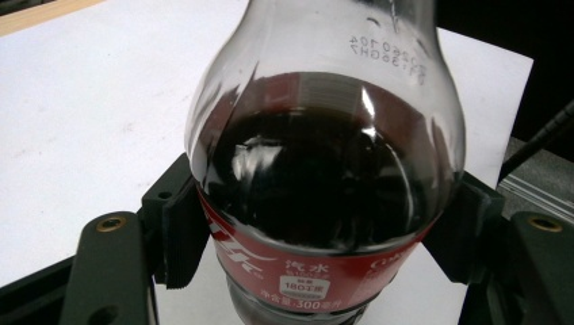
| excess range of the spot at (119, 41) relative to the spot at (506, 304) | 267 mm |
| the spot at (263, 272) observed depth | 75 mm |
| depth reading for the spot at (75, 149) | 235 mm |
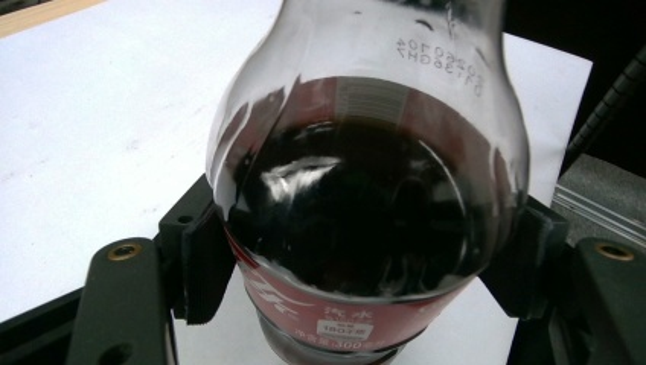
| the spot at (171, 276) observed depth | 76 mm |
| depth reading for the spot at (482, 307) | 191 mm |
